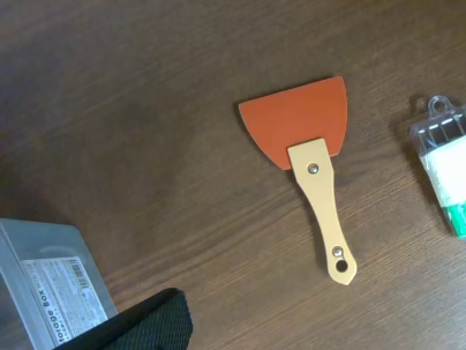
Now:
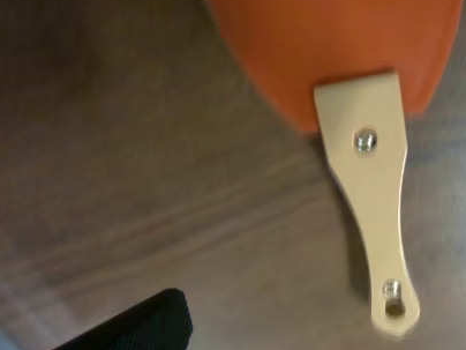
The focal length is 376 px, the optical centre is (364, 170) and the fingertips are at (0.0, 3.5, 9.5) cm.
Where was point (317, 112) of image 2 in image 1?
[290, 159]
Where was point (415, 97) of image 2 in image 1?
[334, 148]
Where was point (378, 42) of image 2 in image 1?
[314, 126]
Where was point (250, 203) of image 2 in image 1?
[260, 215]
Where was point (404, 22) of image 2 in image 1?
[323, 118]
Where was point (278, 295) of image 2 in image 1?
[276, 272]
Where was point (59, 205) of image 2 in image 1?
[163, 225]
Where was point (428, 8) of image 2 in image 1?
[333, 111]
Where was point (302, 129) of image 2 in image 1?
[284, 168]
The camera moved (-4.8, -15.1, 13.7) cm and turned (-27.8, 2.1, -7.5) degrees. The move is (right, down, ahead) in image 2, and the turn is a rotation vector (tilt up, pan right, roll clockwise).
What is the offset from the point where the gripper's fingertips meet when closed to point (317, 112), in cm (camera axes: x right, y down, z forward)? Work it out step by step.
Same point in image 1: (290, 159)
Lens distortion: small
With the camera's turn undone = (290, 159) rotated by (27.8, -2.1, 7.5) degrees = (278, -56)
Parallax in y = -56 - 112 = -168 px
Pixels from centre = -56 - 170 = -226 px
Depth = (focal length * move down - pixels from centre * move ahead) / parallax = (376 * (-15.1) - (-226) * 13.7) / (-168) = (-5677.6 - (-3096.2)) / (-168) = -2581.4 / (-168) = 15.4 cm
Right of the camera = (x - centre x) * depth / focal length = (317 - 364) * 15.4 / 376 = -1.9 cm
Down from the camera = (y - centre y) * depth / focal length = (112 - 170) * 15.4 / 376 = -2.4 cm
From the fingertips = (right, down, depth) - fingertips = (-1.9, -2.4, 15.4) - (0.0, 3.5, 9.5) = (-1.9, -5.9, 5.9) cm
Would closing now pinch that exact spot? no
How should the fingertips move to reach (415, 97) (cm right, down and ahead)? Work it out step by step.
Same point in image 1: (334, 148)
Lens distortion: small
With the camera's turn undone = (334, 148) rotated by (27.8, -2.1, 7.5) degrees = (331, -63)
Parallax in y = -63 - 97 = -160 px
Pixels from centre = -63 - 170 = -233 px
Depth = (focal length * move down - pixels from centre * move ahead) / parallax = (376 * (-15.1) - (-233) * 13.7) / (-160) = (-5677.6 - (-3192.1)) / (-160) = -2485.5 / (-160) = 15.5 cm
Right of the camera = (x - centre x) * depth / focal length = (415 - 364) * 15.5 / 376 = 2.1 cm
Down from the camera = (y - centre y) * depth / focal length = (97 - 170) * 15.5 / 376 = -3.0 cm
From the fingertips = (right, down, depth) - fingertips = (2.1, -3.0, 15.5) - (0.0, 3.5, 9.5) = (2.1, -6.5, 6.0) cm
Would closing now pinch that exact spot? no
